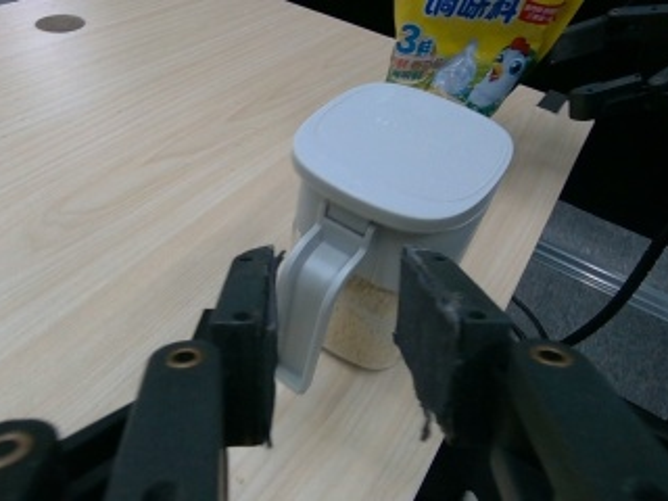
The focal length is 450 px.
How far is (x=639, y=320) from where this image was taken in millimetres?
1143

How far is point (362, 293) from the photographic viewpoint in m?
0.20

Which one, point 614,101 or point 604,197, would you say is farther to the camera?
point 604,197

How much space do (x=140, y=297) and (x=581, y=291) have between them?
1.17 m

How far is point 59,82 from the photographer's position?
0.38 metres

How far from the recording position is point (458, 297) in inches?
3.32

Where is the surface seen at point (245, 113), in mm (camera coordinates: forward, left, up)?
(386, 77, 118)

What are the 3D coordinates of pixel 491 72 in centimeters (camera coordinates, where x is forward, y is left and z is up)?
(33.6, -11.4, 13.0)

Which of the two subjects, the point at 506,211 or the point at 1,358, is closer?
the point at 1,358

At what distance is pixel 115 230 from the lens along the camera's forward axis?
27.2 cm

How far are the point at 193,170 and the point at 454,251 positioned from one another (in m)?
0.21

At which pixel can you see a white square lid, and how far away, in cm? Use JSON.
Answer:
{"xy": [403, 157], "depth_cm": 17.0}

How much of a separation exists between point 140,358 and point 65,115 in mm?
235

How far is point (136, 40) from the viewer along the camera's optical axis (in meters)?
0.45

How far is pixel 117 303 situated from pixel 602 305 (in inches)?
47.00

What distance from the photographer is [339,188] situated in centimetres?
15.3

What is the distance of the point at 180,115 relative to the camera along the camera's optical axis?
0.37m

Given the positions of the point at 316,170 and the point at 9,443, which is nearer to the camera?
the point at 9,443
